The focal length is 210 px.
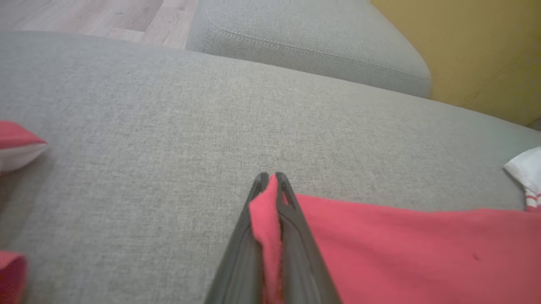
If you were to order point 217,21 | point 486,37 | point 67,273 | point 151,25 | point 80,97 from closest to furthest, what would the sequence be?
point 67,273, point 80,97, point 217,21, point 486,37, point 151,25

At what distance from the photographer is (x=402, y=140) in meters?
0.193

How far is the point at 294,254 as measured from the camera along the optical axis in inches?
2.51

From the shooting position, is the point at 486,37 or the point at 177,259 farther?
the point at 486,37

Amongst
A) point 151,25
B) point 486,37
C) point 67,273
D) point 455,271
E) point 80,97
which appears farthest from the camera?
point 151,25

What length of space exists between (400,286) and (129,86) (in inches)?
8.72

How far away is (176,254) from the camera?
0.316ft

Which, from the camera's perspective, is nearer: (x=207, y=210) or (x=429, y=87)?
(x=207, y=210)

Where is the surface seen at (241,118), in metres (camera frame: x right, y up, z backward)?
(-0.023, 0.033, -0.161)

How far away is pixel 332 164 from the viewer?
6.00 inches

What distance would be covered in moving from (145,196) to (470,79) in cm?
65.9

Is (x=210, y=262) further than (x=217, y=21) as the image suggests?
No

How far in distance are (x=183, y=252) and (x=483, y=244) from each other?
183 mm

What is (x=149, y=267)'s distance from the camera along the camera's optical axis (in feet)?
0.299

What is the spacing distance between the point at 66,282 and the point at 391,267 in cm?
15.3

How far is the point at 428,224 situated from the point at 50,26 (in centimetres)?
127.0

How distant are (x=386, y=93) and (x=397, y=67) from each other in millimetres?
243

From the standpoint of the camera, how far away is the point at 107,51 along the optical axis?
184 mm

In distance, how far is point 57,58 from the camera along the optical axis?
0.163 m

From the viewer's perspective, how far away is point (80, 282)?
0.269 feet

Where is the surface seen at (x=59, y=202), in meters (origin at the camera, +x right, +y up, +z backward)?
(-0.105, -0.021, -0.098)

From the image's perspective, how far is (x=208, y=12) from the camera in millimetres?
370

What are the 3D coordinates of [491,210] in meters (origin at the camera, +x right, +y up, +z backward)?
(0.163, -0.037, -0.144)
